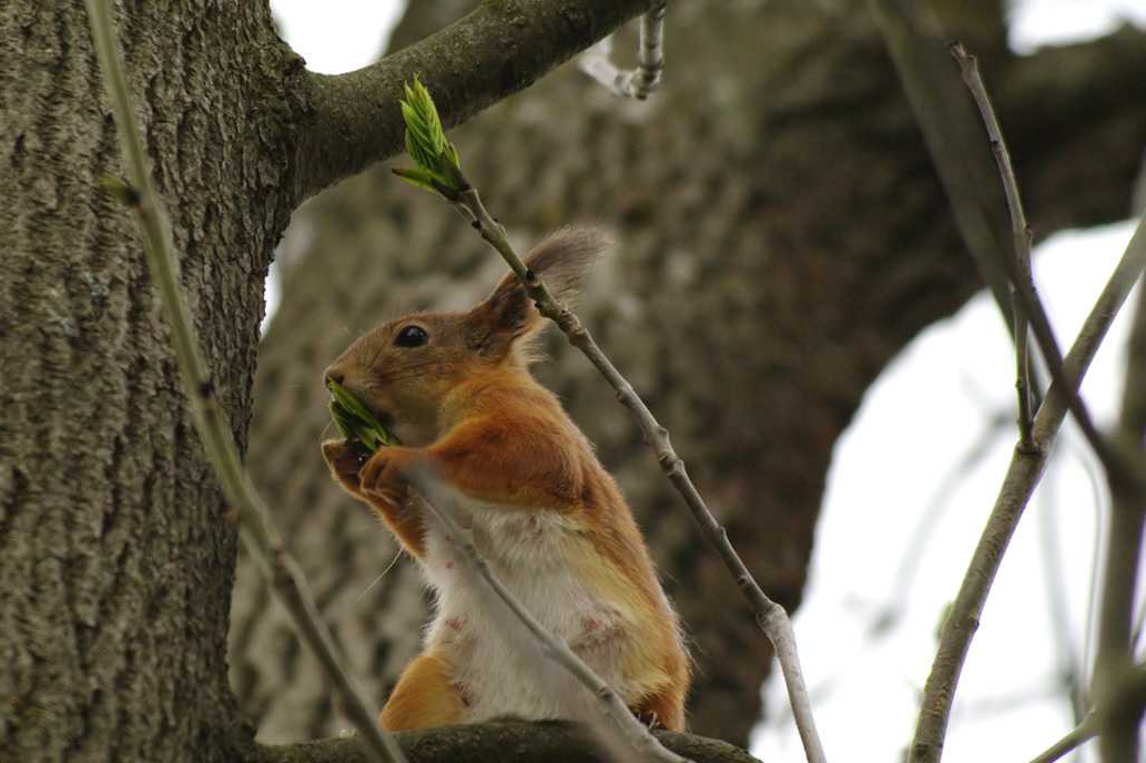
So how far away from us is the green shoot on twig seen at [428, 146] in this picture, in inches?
Approx. 24.2 inches.
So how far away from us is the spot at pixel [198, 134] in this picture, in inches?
Approx. 24.8 inches.
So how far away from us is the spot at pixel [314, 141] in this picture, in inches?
Approx. 26.7 inches.
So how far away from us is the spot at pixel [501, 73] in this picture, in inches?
Approx. 28.2 inches.
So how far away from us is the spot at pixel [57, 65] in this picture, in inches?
Approx. 24.3 inches.
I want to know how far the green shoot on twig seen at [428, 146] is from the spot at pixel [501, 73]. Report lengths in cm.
Approx. 11.2 centimetres.
